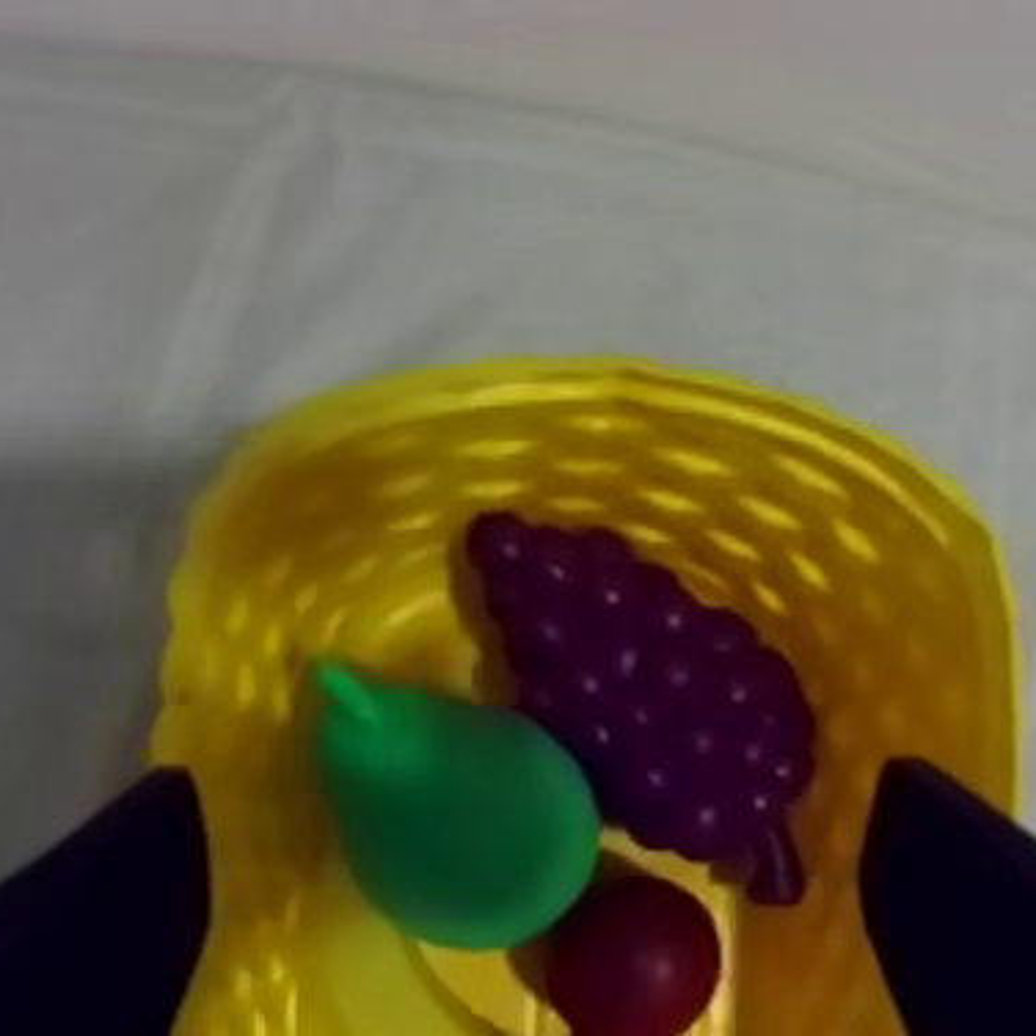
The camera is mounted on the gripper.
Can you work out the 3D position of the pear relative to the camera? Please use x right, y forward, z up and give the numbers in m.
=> -0.015, 0.263, -0.071
